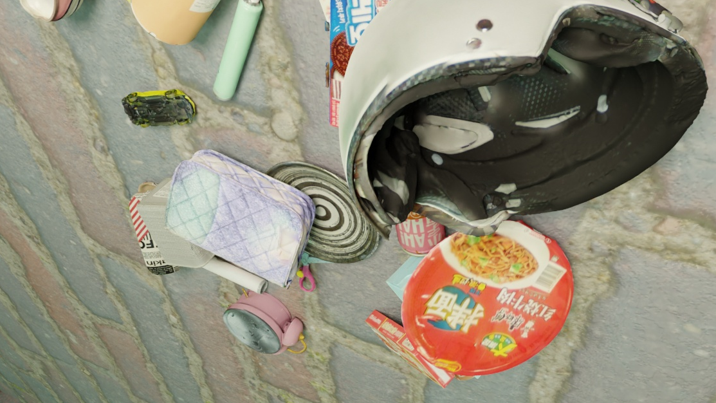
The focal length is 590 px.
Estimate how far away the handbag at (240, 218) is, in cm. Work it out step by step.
Edges: (171, 179), (305, 246)
Physical span: about 19.9 cm
Span in pixels = sqrt((305 - 171)^2 + (246 - 179)^2) = 150 px
Distance = focal length * physical span / span in pixels = 590 * 19.9 / 150 = 78.3 cm
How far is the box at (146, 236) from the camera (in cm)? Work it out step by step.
Edges: (141, 184), (166, 274)
Physical span: about 15.6 cm
Span in pixels = sqrt((166 - 141)^2 + (274 - 184)^2) = 93 px
Distance = focal length * physical span / span in pixels = 590 * 15.6 / 93 = 99.0 cm
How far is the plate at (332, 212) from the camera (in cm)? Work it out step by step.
Edges: (289, 161), (354, 262)
Physical span: about 16.1 cm
Span in pixels = sqrt((354 - 289)^2 + (262 - 161)^2) = 120 px
Distance = focal length * physical span / span in pixels = 590 * 16.1 / 120 = 79.2 cm
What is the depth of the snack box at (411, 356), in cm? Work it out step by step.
Edges: (370, 314), (446, 386)
Physical span: about 15.0 cm
Span in pixels = sqrt((446 - 370)^2 + (386 - 314)^2) = 105 px
Distance = focal length * physical span / span in pixels = 590 * 15.0 / 105 = 84.3 cm
